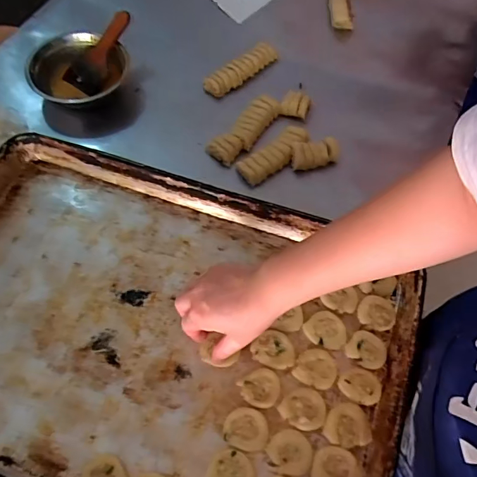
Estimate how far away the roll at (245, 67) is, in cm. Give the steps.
Edge pixels: (206, 92), (274, 48)
Real span ≈ 14.6 cm
Span in the image = √((274 - 206)² + (92 - 48)²) = 81 px
Focal length ≈ 430 px
Depth = focal length · real span / span in the image = 430 · 14.6 / 81 = 77.5 cm
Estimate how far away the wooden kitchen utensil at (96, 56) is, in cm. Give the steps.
Edge pixels: (128, 12), (77, 89)
Real span ≈ 15.7 cm
Span in the image = √((128 - 77)² + (89 - 12)²) = 92 px
Depth = focal length · real span / span in the image = 430 · 15.7 / 92 = 73.4 cm
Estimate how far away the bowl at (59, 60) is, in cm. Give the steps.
Edge pixels: (24, 69), (127, 69)
Real span ≈ 17.6 cm
Span in the image = 127 - 24 = 103 px
Depth = focal length · real span / span in the image = 430 · 17.6 / 103 = 73.5 cm
